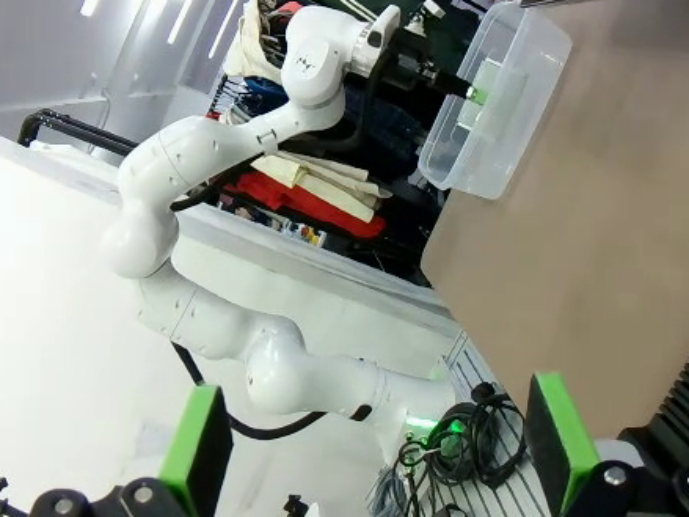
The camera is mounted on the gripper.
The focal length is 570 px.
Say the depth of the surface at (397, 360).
That's 2.16 m.
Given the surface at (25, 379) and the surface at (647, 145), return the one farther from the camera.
That would be the surface at (25, 379).
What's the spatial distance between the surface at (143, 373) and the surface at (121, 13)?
That's roughly 2.77 m.
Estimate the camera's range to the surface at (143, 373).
Roughly 2.12 m from the viewpoint.
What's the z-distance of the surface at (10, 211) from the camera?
Depth: 1.89 m.
